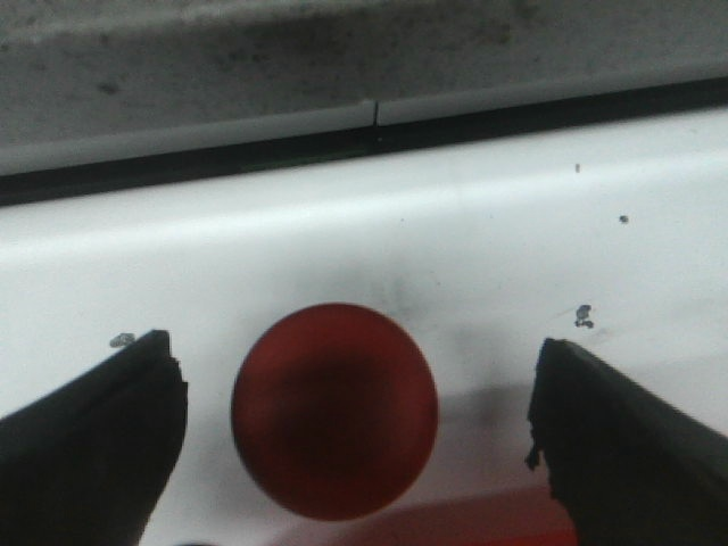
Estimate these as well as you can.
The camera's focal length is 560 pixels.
Prompt: From the camera, how far is the spot at (x=269, y=476)?
A) 21.3 centimetres
B) 10.4 centimetres
C) 14.8 centimetres
Response: B

Prompt: how far is the spot at (x=569, y=276) from the spot at (x=535, y=192) in real life
A) 4.3 centimetres
B) 3.1 centimetres
C) 8.7 centimetres
D) 6.2 centimetres
Response: B

Prompt: How far would I have to move to get from the spot at (x=380, y=25) to the spot at (x=520, y=353) in a straight line?
A) 11.6 centimetres
B) 19.6 centimetres
Response: A

Prompt: Which one is deeper in the image, the spot at (x=380, y=25) or the spot at (x=339, y=175)?
A) the spot at (x=339, y=175)
B) the spot at (x=380, y=25)
Response: A

